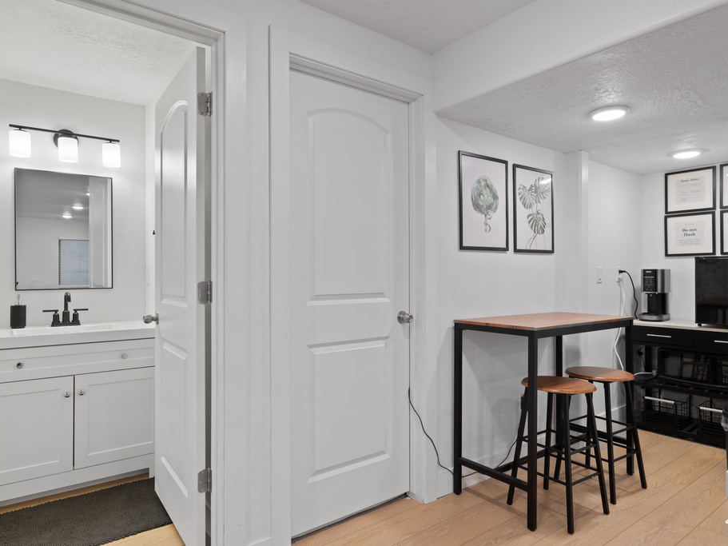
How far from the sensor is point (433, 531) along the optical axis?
214 centimetres

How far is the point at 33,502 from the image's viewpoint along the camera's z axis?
238cm

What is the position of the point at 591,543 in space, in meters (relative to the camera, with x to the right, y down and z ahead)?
(0.97, 1.15, 2.04)

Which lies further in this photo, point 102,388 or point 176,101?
point 102,388

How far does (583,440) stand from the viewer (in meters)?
2.61

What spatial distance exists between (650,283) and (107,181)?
411 cm

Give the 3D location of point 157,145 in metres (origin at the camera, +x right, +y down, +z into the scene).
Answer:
(-1.04, -0.64, 2.35)

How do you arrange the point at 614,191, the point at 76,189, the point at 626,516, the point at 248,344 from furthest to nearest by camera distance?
the point at 614,191, the point at 76,189, the point at 626,516, the point at 248,344

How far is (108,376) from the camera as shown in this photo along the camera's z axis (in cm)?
261

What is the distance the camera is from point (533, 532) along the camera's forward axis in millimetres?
2134

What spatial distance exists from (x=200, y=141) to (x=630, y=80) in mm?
1856

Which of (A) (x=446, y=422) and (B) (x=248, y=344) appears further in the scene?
(A) (x=446, y=422)

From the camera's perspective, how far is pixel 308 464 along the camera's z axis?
2.09 m

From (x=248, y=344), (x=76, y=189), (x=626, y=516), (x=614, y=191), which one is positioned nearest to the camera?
(x=248, y=344)

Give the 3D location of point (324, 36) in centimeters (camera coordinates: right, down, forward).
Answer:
(-18, -104, 207)

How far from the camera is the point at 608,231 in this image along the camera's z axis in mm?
3674

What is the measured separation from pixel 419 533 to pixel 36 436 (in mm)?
1986

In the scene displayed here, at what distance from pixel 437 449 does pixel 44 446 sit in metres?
2.05

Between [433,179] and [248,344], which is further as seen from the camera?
[433,179]

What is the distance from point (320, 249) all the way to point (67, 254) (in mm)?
1893

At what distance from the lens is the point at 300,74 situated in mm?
2066

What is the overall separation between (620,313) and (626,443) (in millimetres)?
1425

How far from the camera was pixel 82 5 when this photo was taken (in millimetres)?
1529
